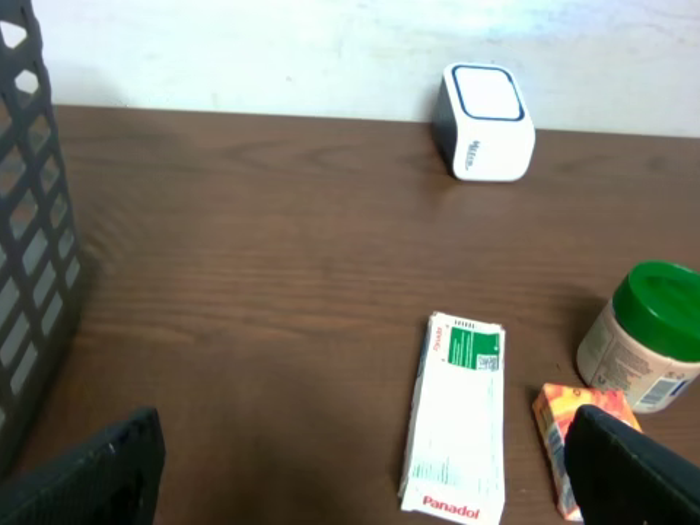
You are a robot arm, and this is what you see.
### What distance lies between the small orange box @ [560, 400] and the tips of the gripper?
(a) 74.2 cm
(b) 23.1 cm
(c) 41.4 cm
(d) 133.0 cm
b

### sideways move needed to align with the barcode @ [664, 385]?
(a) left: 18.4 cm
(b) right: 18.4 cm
b

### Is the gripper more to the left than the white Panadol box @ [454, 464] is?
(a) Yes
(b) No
a

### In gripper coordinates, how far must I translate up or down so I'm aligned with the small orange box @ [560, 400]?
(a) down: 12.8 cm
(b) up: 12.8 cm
a

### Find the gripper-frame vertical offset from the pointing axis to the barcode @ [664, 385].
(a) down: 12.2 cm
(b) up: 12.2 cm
a

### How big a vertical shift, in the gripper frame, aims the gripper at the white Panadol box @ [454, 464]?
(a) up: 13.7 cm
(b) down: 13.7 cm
b

